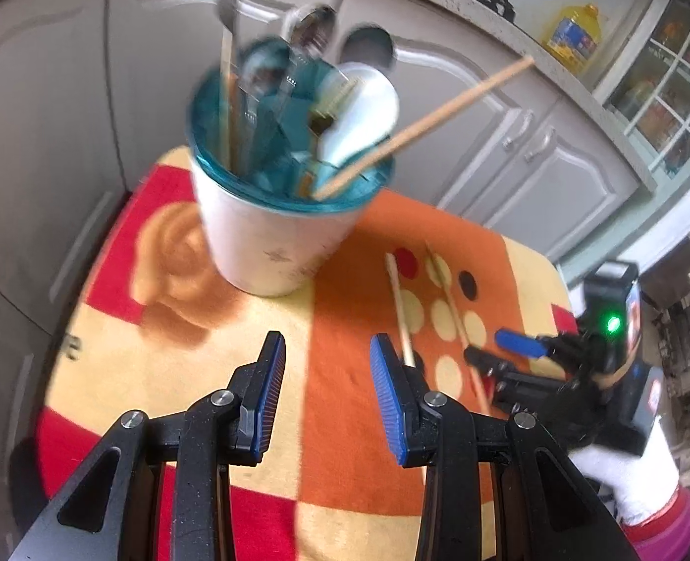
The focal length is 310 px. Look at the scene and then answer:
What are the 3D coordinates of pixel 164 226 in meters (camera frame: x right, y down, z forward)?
(-0.153, -0.045, 0.223)

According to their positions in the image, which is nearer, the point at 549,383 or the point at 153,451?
the point at 153,451

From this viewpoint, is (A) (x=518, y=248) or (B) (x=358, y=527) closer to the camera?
(B) (x=358, y=527)

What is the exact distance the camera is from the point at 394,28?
366 mm

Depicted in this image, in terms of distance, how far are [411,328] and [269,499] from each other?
180mm

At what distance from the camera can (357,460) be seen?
191 millimetres

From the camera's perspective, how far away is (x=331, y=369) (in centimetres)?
21.9

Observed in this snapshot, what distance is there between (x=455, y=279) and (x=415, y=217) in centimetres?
8.3

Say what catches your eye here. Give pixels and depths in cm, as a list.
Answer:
- white flowered cup [271,238]: 15.1 cm
- white ladle-like spoon [365,114]: 17.4 cm

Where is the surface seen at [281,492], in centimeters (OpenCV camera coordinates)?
(-3.9, 14.0, 16.2)

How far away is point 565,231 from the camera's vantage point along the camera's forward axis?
73.3 centimetres

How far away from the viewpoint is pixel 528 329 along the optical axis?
32.2 cm

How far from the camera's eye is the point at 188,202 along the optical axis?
0.801ft

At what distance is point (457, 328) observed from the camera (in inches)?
11.07

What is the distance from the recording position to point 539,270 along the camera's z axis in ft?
1.30

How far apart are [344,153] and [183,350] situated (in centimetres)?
17.3

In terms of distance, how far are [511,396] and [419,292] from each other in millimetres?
135

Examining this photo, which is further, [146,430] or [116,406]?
[116,406]
